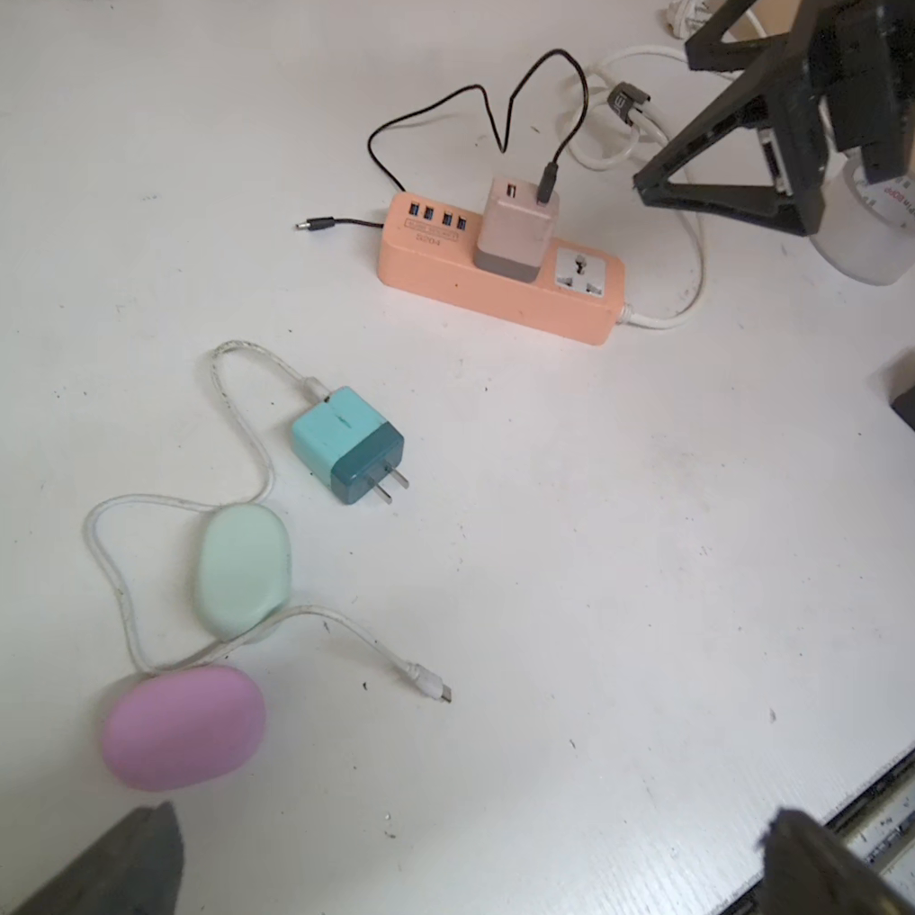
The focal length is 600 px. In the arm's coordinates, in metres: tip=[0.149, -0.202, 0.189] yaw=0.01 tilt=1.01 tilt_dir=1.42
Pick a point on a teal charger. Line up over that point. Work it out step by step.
Teal charger: at (349, 443)
Spot straight below the gripper: (358, 859)
Gap right in the image ~ -0.021 m
Gap up in the image ~ 0.169 m
Image right, in the arm's axes = (cos(yaw), sin(yaw)) = (cos(0.01), sin(0.01)) = (1.000, 0.010)
Image up, in the arm's axes = (-sin(yaw), cos(yaw)) = (-0.010, 1.000)
Move = gap right * image right + gap up * image up = -0.021 * (1.000, 0.010) + 0.169 * (-0.010, 1.000) = (-0.023, 0.169) m
Goal = tip + move = (0.149, -0.202) + (-0.023, 0.169) = (0.126, -0.033) m
Length of the move = sqrt((-0.023)**2 + 0.169**2) = 0.171 m
Lined up before moving (within 0.02 m)? 0.171 >= 0.02, so no
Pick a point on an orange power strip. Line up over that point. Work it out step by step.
Orange power strip: at (571, 304)
Spot straight below the gripper: (358, 859)
Gap right in the image ~ 0.105 m
Gap up in the image ~ 0.284 m
Image right, in the arm's axes = (cos(yaw), sin(yaw)) = (cos(0.01), sin(0.01)) = (1.000, 0.010)
Image up, in the arm's axes = (-sin(yaw), cos(yaw)) = (-0.010, 1.000)
Move = gap right * image right + gap up * image up = 0.105 * (1.000, 0.010) + 0.284 * (-0.010, 1.000) = (0.102, 0.285) m
Goal = tip + move = (0.149, -0.202) + (0.102, 0.285) = (0.251, 0.083) m
Length of the move = sqrt(0.102**2 + 0.285**2) = 0.303 m
Lined up before moving (within 0.02 m)? 0.303 >= 0.02, so no
